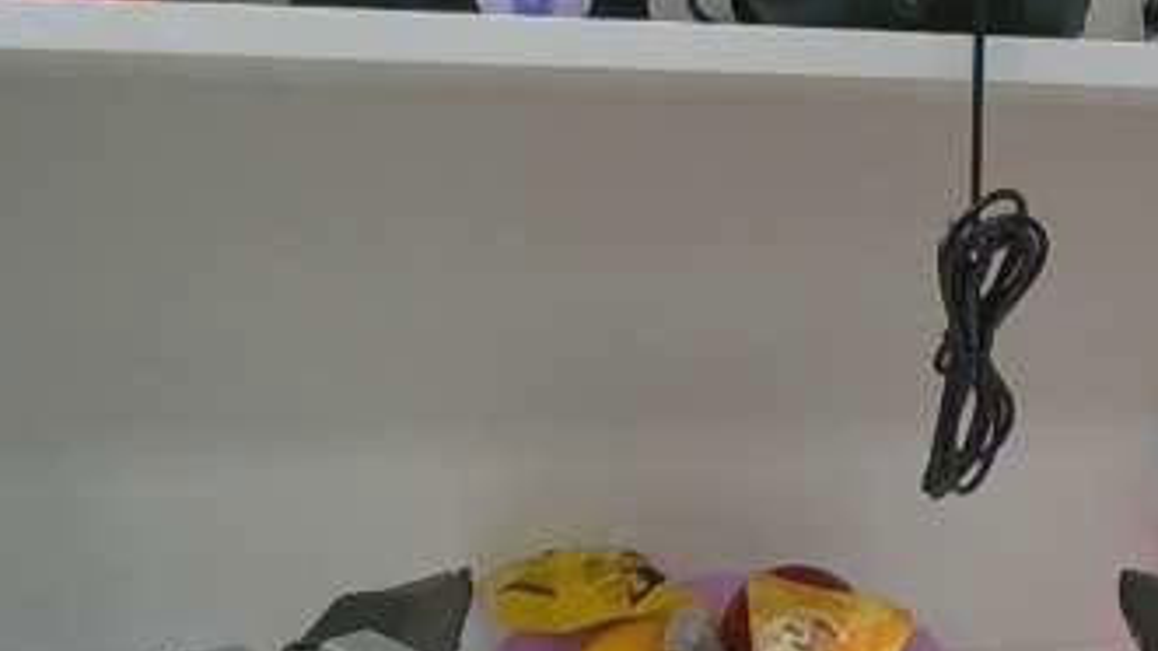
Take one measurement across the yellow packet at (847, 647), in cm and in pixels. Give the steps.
Actual size ≈ 6.8 cm
Edge pixels: (753, 647), (904, 647)
Apparent size = 904 - 753 = 151 px
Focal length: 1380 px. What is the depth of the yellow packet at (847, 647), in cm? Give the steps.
Depth = focal length * actual size / apparent size = 1380 * 6.8 / 151 = 62.1 cm
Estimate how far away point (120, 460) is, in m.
0.713
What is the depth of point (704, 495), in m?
0.787
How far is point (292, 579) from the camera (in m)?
0.738
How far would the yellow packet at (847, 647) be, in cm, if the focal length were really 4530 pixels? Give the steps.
Depth = focal length * actual size / apparent size = 4530 * 6.8 / 151 = 204.0 cm
